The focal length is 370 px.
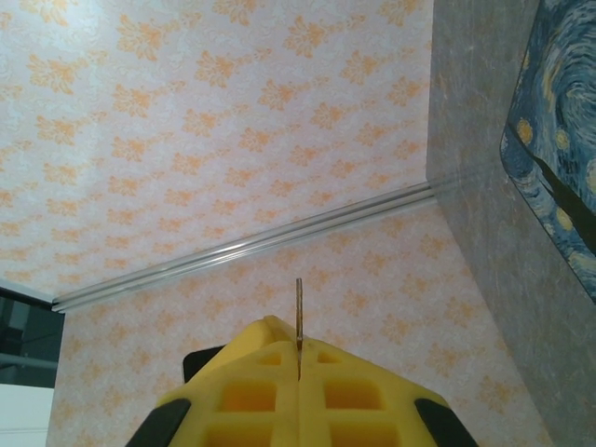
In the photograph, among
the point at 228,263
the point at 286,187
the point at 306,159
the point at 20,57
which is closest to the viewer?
the point at 20,57

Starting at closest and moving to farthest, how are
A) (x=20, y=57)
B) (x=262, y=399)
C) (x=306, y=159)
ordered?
(x=262, y=399)
(x=20, y=57)
(x=306, y=159)

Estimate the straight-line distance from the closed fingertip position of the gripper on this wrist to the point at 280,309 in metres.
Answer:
0.698

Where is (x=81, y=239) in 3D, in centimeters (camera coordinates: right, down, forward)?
(-44.9, 3.9, 73.7)

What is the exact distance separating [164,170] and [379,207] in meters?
0.445

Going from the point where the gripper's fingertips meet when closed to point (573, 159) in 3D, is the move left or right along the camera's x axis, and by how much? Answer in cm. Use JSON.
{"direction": "right", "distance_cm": 11.5}

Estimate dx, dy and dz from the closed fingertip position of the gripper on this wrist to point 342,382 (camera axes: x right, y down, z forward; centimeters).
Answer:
(0.8, -0.3, -2.2)

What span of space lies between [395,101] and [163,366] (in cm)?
70.7

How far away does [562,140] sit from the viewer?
15.7 cm

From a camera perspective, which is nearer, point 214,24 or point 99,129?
point 214,24

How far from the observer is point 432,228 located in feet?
2.501

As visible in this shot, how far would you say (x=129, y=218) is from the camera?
71.0cm

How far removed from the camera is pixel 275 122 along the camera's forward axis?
0.574 metres

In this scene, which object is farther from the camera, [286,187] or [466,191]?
[286,187]

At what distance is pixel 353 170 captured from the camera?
0.713 metres

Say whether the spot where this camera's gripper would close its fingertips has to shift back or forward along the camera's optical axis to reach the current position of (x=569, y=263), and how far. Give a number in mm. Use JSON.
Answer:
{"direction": "forward", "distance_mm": 88}

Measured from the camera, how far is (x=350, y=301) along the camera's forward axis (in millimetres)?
740

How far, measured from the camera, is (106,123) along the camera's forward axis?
517mm

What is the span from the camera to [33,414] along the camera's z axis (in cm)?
138.5

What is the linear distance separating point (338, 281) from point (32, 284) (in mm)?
724

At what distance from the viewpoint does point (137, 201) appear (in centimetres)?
67.1

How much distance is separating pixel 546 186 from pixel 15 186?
713 mm

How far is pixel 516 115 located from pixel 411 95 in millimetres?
418

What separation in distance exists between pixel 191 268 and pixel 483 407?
652 mm

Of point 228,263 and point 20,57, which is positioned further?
point 228,263

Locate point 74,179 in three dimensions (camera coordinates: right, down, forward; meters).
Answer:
(-0.375, -0.068, 0.594)

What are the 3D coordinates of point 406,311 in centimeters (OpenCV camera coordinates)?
(20.2, 17.6, 70.0)
